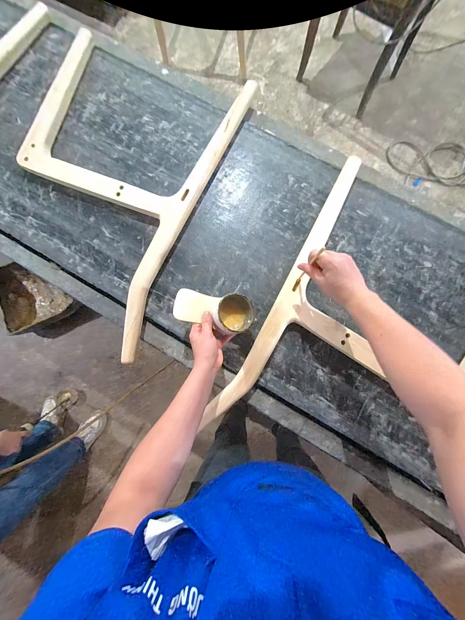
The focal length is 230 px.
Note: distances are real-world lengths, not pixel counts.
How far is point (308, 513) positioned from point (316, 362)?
31.4cm

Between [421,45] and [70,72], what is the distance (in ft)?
6.611

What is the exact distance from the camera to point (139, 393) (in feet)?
3.901

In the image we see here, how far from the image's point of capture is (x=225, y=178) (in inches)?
23.91

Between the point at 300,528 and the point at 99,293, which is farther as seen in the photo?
the point at 99,293

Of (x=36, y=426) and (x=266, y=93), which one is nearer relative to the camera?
(x=36, y=426)

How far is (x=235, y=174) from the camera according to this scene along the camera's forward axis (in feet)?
2.005

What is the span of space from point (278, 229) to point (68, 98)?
27.55 inches

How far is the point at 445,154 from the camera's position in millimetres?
1300

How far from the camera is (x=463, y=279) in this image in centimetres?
55.8

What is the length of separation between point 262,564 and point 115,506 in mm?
214

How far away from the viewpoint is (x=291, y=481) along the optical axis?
398mm

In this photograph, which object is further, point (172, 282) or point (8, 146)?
point (8, 146)

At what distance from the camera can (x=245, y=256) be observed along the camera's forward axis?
584 mm

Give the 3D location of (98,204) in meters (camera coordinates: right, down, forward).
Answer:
(-0.359, -0.283, 0.616)

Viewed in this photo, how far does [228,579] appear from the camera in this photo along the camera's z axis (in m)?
0.174

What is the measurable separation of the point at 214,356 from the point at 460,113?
201.4 cm

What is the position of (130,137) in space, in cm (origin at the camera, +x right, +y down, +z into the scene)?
(-27.9, -47.3, 63.2)

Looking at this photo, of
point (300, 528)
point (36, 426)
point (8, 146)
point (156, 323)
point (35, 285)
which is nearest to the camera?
point (300, 528)

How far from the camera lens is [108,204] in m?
0.613

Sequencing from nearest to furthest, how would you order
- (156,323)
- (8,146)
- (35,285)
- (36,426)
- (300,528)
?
(300,528) → (156,323) → (8,146) → (36,426) → (35,285)

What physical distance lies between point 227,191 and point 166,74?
1.314ft

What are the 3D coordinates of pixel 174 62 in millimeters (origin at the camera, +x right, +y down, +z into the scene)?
(-373, -1595, 1487)
